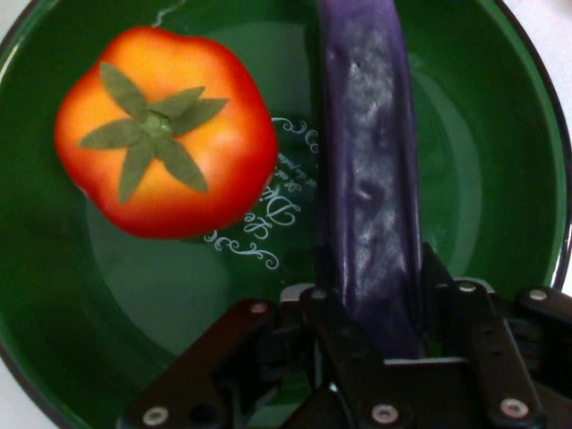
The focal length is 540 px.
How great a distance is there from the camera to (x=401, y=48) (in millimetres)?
182

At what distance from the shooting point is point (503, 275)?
0.696ft

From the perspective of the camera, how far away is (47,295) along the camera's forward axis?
20.2 cm

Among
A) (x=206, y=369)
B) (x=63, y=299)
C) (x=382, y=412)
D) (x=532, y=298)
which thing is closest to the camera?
(x=382, y=412)

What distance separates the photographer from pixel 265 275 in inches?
8.45

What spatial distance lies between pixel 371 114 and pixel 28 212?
0.13 m

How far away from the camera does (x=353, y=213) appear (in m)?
0.17

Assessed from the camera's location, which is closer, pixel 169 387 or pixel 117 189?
pixel 169 387

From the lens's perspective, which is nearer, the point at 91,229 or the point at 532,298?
the point at 532,298

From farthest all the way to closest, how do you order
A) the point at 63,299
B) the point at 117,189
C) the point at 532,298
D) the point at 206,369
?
the point at 63,299 → the point at 117,189 → the point at 532,298 → the point at 206,369

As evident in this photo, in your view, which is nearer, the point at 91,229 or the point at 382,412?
the point at 382,412

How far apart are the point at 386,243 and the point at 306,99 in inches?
3.07

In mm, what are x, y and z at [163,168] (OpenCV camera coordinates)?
(-38, -14, 169)

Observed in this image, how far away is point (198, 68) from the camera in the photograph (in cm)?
17.2

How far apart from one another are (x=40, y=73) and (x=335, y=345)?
15.1 cm

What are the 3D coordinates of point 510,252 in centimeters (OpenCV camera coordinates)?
(8.7, 1.5, 21.2)

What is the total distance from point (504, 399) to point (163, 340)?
5.73 inches

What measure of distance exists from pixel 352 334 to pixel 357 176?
6.7 cm

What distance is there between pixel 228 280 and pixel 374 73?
3.79 inches

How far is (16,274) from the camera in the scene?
0.20 m

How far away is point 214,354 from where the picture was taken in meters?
0.12

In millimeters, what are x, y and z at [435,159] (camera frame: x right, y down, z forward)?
(60, -22, 220)

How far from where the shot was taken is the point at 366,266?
0.561ft
